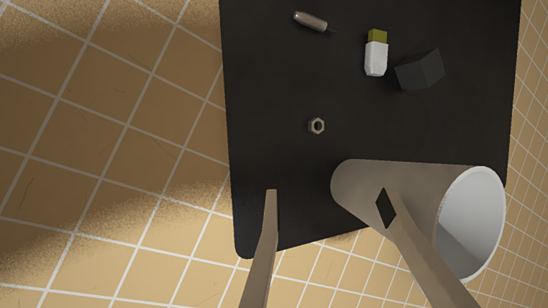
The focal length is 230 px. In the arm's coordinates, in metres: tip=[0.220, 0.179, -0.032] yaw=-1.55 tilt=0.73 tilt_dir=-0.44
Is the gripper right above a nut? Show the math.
Nut: pixel (320, 125)
Where the gripper would land if lowered straight down: (285, 174)
Gap right in the picture ~ 0.034 m
Gap up in the picture ~ 0.042 m
Picture right, in the arm's axes = (cos(yaw), sin(yaw)) = (cos(-1.55), sin(-1.55)) = (0.021, -1.000)
Picture up, in the arm's axes = (-sin(yaw), cos(yaw)) = (1.000, 0.021)
Move = gap right * picture right + gap up * picture up = 0.034 * (0.021, -1.000) + 0.042 * (1.000, 0.021) = (0.043, -0.033) m
New position = tip + move = (0.220, 0.179) + (0.043, -0.033) = (0.263, 0.146) m
Length of the move = sqrt(0.043**2 + (-0.033)**2) = 0.054 m
Lined up (within 0.02 m)? 0.054 >= 0.02, so no
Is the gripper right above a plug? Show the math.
Plug: pixel (313, 22)
Where the gripper would land if lowered straight down: (285, 174)
Gap right in the picture ~ 0.024 m
Gap up in the picture ~ 0.129 m
Picture right, in the arm's axes = (cos(yaw), sin(yaw)) = (cos(-1.55), sin(-1.55)) = (0.021, -1.000)
Picture up, in the arm's axes = (-sin(yaw), cos(yaw)) = (1.000, 0.021)
Move = gap right * picture right + gap up * picture up = 0.024 * (0.021, -1.000) + 0.129 * (1.000, 0.021) = (0.130, -0.021) m
New position = tip + move = (0.220, 0.179) + (0.130, -0.021) = (0.350, 0.158) m
Length of the move = sqrt(0.130**2 + (-0.021)**2) = 0.132 m
Lined up (within 0.02 m)? 0.132 >= 0.02, so no
